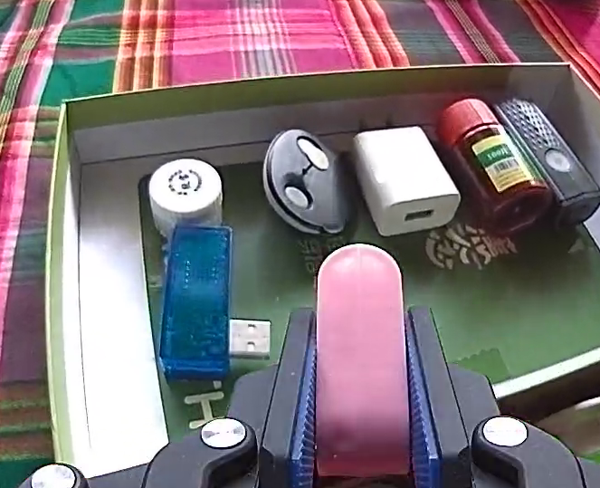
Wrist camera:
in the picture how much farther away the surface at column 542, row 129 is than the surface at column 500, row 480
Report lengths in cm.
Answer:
~15.7 centimeters
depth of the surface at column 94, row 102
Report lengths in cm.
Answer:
~20.4 centimeters
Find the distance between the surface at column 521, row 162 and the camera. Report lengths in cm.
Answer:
~20.2 centimeters
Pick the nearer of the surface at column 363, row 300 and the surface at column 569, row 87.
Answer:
The surface at column 363, row 300
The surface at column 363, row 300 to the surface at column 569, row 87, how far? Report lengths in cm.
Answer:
~20.6 centimeters
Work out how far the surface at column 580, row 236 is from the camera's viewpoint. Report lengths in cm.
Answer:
~22.3 centimeters
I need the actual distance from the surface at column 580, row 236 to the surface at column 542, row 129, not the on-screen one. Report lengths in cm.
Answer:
~5.1 centimeters
